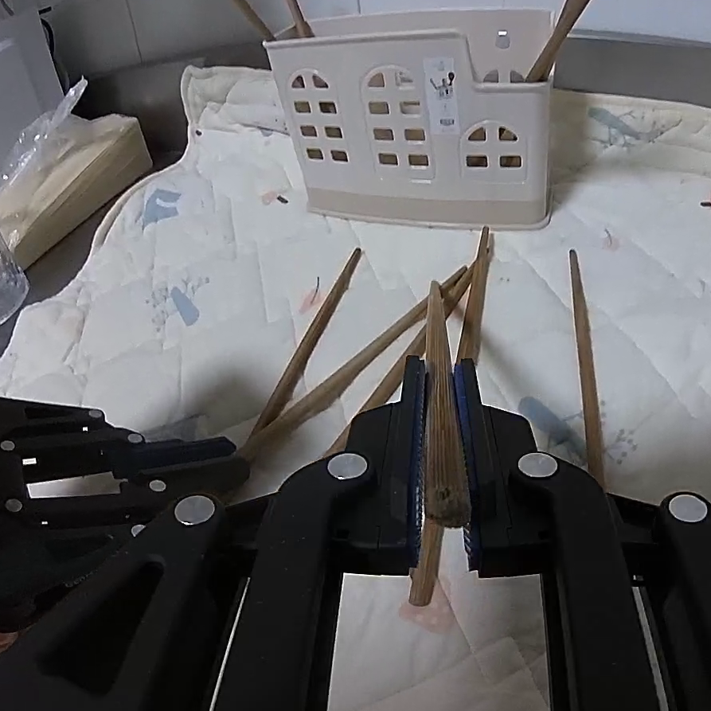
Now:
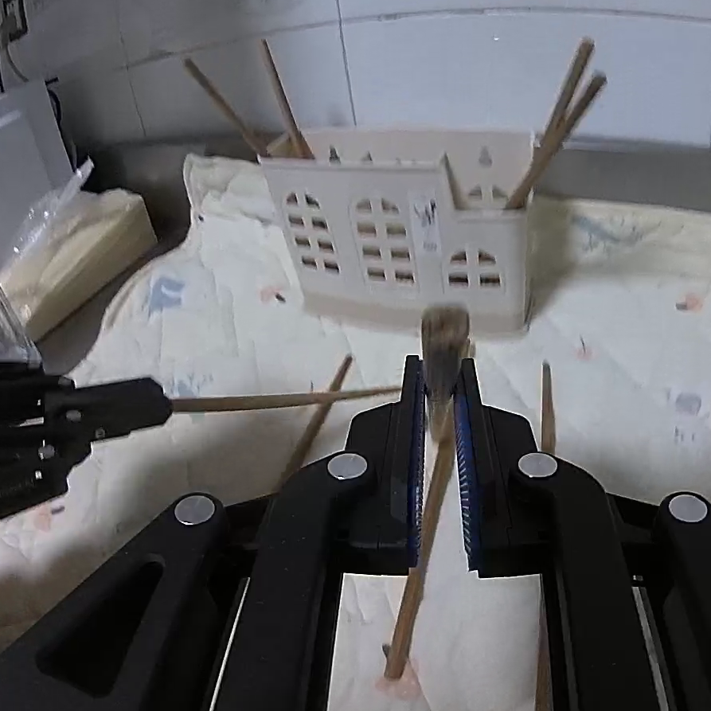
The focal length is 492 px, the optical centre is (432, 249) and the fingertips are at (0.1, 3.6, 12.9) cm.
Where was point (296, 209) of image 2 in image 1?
[303, 93]
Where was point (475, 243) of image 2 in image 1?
[495, 117]
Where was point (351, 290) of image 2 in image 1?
[360, 182]
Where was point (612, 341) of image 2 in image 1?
[639, 234]
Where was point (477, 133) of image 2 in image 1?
[493, 12]
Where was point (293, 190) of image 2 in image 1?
[299, 72]
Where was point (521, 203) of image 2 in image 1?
[543, 76]
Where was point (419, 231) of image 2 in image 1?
[436, 105]
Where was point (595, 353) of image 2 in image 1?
[622, 244]
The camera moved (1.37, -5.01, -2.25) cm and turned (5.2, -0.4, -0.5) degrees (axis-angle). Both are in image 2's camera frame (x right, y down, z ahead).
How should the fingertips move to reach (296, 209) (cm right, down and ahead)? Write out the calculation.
Match in image 1: (303, 93)
Lens distortion: too large to triangulate
Depth ≈ 35.4 cm
Right of the camera ≈ -10.1 cm
Down from the camera ≈ -2.9 cm
Offset = (right, down, depth) − fingertips = (-10.1, -2.9, 35.4) − (0.1, 3.6, 12.9) = (-10.2, -6.5, 22.5) cm
Between the fingers? no
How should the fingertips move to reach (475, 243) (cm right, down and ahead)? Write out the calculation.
Match in image 1: (495, 117)
Lens distortion: small
Without the rotation = (495, 117) rotated by (-5.2, 0.4, 0.5) degrees = (498, 164)
Shift in y = 164 − 243 = -79 px
Pixels from centre = 164 − 249 = -85 px
Depth = (focal length × move down − pixels from centre × move ahead) ÷ shift = (492 × (-5.01) − (-85) × (-2.25)) ÷ (-79) = (-2464.92 − 191.25) ÷ (-79) = -2656.17 ÷ (-79) = 33.6 cm
Right of the camera = (x − centre x) × depth ÷ focal length = (475 − 432) × 33.6 ÷ 492 = 2.9 cm
Down from the camera = (y − centre y) × depth ÷ focal length = (243 − 249) × 33.6 ÷ 492 = -0.4 cm
Offset = (right, down, depth) − fingertips = (2.9, -0.4, 33.6) − (0.1, 3.6, 12.9) = (2.8, -4.0, 20.7) cm
Between the fingers? no
